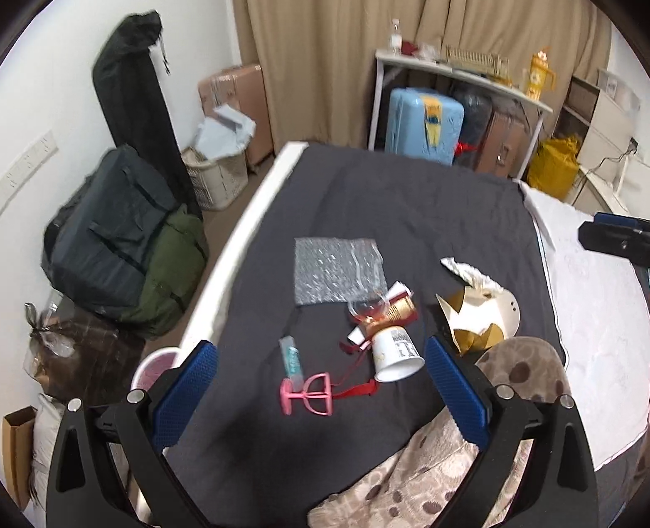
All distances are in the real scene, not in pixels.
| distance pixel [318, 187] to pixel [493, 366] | 48 centimeters |
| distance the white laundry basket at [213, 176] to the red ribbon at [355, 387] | 113 centimeters |
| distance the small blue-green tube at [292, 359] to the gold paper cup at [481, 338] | 29 centimeters |
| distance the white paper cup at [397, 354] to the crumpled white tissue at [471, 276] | 22 centimeters |
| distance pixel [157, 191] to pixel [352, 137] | 125 centimeters |
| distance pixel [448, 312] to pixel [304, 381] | 23 centimeters |
